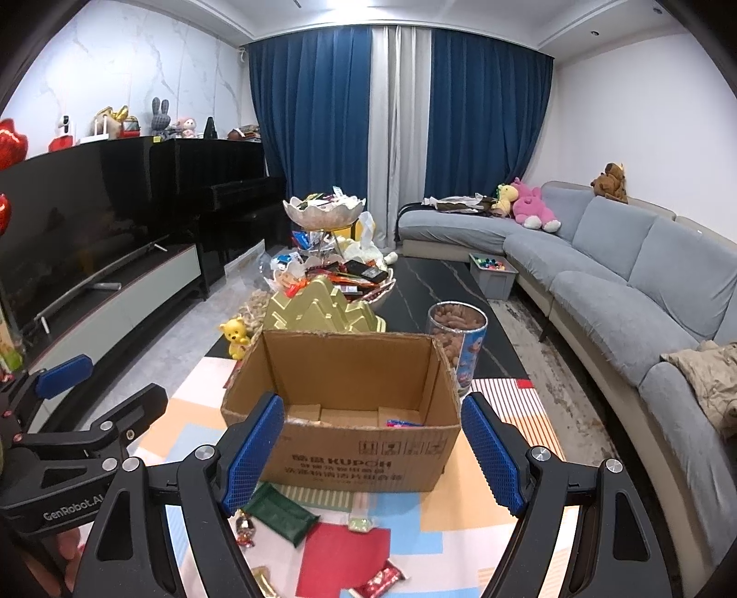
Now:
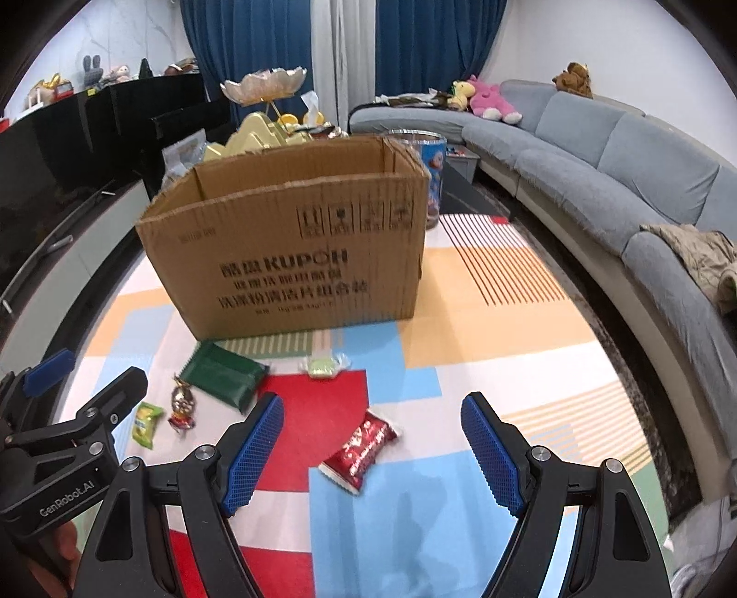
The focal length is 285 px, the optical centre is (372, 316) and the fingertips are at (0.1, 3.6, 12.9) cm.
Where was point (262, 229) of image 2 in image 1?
[331, 445]
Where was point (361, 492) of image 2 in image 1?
out of view
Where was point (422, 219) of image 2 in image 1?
[451, 448]
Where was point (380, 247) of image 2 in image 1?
[416, 462]
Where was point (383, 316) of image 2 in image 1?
[410, 490]
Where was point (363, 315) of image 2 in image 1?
[395, 489]
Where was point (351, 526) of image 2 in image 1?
out of view
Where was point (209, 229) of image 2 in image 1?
[287, 437]
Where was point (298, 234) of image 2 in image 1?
[357, 451]
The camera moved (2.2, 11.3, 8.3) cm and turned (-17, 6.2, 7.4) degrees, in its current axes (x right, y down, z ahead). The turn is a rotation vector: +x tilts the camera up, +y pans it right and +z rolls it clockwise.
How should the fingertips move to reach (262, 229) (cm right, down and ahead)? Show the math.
Match in image 1: (331, 445)
Lens distortion: too large to triangulate
Depth by eye ≈ 18.5 cm
Right of the camera ≈ -7.8 cm
Down from the camera ≈ -6.2 cm
From the fingertips = (right, down, depth) - fingertips = (-7.8, -6.2, 18.5) - (0.1, 3.6, 12.9) = (-7.9, -9.8, 5.6) cm
Between the fingers? no
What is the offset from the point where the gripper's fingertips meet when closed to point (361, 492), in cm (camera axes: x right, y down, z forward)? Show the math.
Match in image 1: out of view, so can't triangulate
Depth by eye ≈ 17.4 cm
Right of the camera ≈ -0.8 cm
Down from the camera ≈ 12.5 cm
From the fingertips = (right, down, depth) - fingertips = (-0.8, 12.5, 17.4) - (0.1, 3.6, 12.9) = (-0.9, 8.9, 4.5) cm
Between the fingers? no
